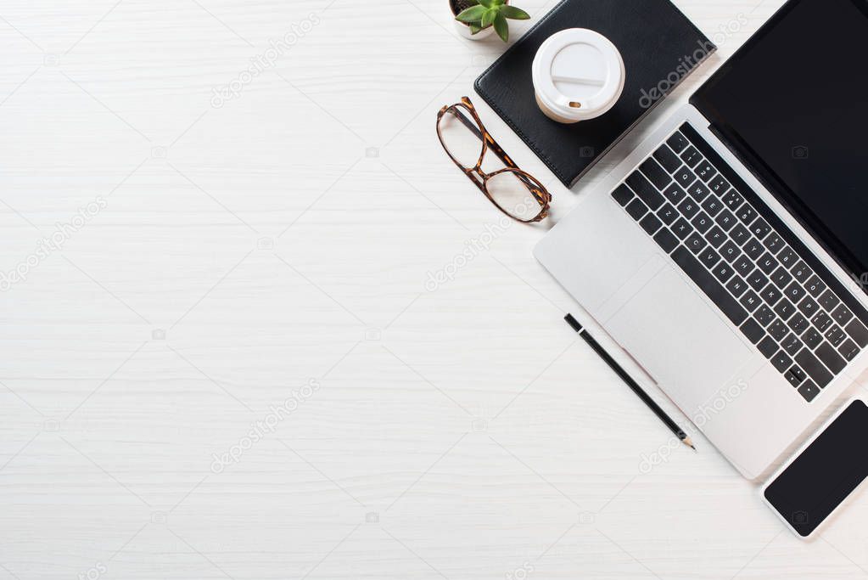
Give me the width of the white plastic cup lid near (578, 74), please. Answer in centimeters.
My estimate is 8.1 cm.
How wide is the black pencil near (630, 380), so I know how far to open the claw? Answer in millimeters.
Looks like 6 mm.
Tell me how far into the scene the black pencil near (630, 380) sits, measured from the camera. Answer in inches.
Roughly 33.9 in from the viewpoint.
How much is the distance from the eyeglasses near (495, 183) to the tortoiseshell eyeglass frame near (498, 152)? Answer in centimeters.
They're about 3.1 cm apart.
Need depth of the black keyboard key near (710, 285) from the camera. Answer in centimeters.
Looks like 82.9 cm.
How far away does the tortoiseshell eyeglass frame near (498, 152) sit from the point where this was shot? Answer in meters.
0.861 m, roughly.
